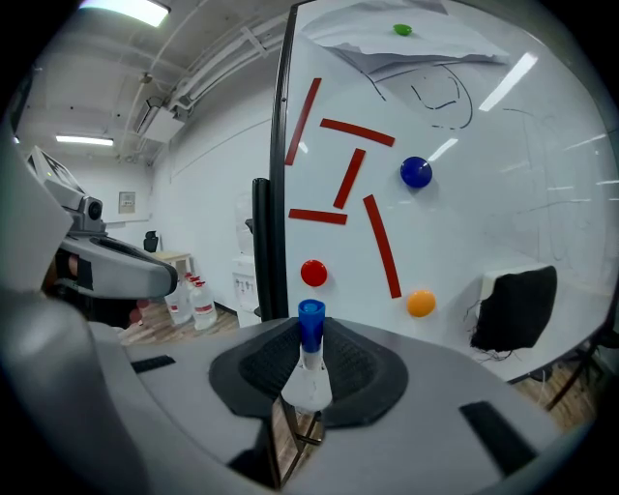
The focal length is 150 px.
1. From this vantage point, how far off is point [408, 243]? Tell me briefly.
Depth: 12.3 cm.
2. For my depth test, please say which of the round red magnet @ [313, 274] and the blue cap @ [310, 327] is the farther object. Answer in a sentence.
It's the round red magnet.
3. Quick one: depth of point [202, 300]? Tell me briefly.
Around 144.9 cm.
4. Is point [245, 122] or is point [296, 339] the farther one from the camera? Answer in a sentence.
It's point [245, 122].
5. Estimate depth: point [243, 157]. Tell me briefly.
Approximately 128.6 cm.
